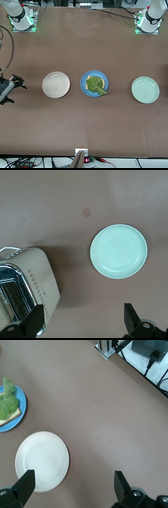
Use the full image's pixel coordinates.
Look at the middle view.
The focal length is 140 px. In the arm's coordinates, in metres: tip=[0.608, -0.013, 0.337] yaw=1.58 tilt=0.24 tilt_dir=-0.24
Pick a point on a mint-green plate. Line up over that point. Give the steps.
Mint-green plate: at (118, 251)
Where the gripper would land: (96, 243)
Gap right in the image ≈ 0.081 m
Gap up in the image ≈ -0.035 m
Image right, in the arm's axes = (cos(yaw), sin(yaw)) = (cos(1.58), sin(1.58)) = (-0.009, 1.000)
Image up, in the arm's axes = (-sin(yaw), cos(yaw)) = (-1.000, -0.009)
Move = gap right · image right + gap up · image up = 0.081 · (-0.009, 1.000) + (-0.035) · (-1.000, -0.009) = (0.034, 0.081) m
New position = tip + move = (0.608, -0.013) + (0.034, 0.081) = (0.642, 0.068) m
Distance to move = √(0.034² + 0.081²) = 0.088 m
Lined up already (within 0.02 m)? 0.088 ≥ 0.02, so no
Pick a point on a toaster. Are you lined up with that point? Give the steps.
Toaster: at (40, 275)
Where the gripper would land: (96, 243)
Gap right in the image ≈ -0.172 m
Gap up in the image ≈ -0.077 m
Image right, in the arm's axes = (cos(yaw), sin(yaw)) = (cos(1.58), sin(1.58)) = (-0.009, 1.000)
Image up, in the arm's axes = (-sin(yaw), cos(yaw)) = (-1.000, -0.009)
Move = gap right · image right + gap up · image up = -0.172 · (-0.009, 1.000) + (-0.077) · (-1.000, -0.009) = (0.079, -0.171) m
New position = tip + move = (0.608, -0.013) + (0.079, -0.171) = (0.687, -0.184) m
Distance to move = √(0.079² + (-0.171)²) = 0.188 m
Lined up (within 0.02 m)? 0.188 ≥ 0.02, so no
